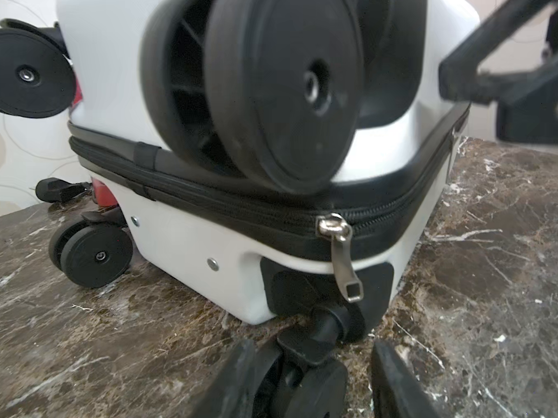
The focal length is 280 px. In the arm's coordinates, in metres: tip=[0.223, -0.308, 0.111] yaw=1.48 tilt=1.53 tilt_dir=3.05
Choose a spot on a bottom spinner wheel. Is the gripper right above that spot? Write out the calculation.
Bottom spinner wheel: at (315, 400)
Where the gripper would land: below the image
Error right in the image: about -0.002 m
Error up in the image: about 0.012 m
Image right, in the arm's axes = (cos(yaw), sin(yaw)) = (cos(1.48), sin(1.48)) = (0.091, 0.996)
Image up, in the arm's axes = (-sin(yaw), cos(yaw)) = (-0.996, 0.091)
Move = error right * image right + error up * image up = -0.002 * (0.091, 0.996) + 0.012 * (-0.996, 0.091) = (-0.012, -0.001) m
Target = tip + move = (0.223, -0.308) + (-0.012, -0.001) = (0.211, -0.309) m
Distance to move = sqrt((-0.012)^2 + (-0.001)^2) = 0.012 m
Lined up (within 0.02 m)? 0.012 < 0.02, so yes
